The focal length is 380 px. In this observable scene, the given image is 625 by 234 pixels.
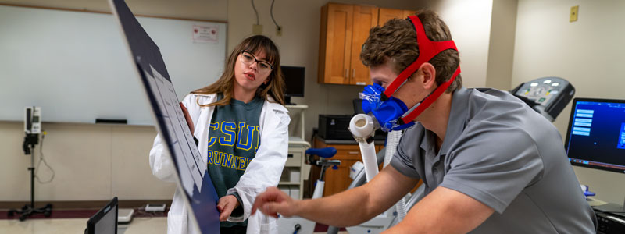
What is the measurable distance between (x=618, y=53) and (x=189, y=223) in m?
2.89

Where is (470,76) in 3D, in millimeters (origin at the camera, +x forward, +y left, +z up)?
(3623, -1509, 391)

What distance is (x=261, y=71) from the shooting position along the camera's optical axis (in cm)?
150

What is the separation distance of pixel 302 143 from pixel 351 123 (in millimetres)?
2566

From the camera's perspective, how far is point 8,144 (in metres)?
3.81

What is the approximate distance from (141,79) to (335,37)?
3870 millimetres

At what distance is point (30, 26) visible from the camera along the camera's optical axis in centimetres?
372

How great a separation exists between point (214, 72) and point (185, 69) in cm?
30

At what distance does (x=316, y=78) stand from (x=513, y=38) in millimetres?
2118

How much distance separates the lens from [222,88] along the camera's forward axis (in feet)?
4.91

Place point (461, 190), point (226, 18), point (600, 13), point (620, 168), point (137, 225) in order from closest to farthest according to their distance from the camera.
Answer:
point (461, 190), point (620, 168), point (600, 13), point (137, 225), point (226, 18)

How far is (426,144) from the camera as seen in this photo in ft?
3.60

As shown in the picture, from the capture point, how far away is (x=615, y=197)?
8.39 feet

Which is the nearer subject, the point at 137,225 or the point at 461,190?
the point at 461,190

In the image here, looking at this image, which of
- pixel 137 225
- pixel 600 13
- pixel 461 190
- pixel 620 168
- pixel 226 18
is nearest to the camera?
pixel 461 190

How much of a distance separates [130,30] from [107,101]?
3890 millimetres

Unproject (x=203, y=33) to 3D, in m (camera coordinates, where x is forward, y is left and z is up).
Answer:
(4.09, 1.17, 0.90)

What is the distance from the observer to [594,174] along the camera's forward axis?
107 inches

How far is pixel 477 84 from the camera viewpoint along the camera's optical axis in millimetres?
3523

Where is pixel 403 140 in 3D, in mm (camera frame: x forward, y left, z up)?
(1210, -290, -73)

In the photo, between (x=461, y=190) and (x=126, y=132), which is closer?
(x=461, y=190)

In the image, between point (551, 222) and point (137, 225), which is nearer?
point (551, 222)

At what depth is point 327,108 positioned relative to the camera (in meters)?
4.62
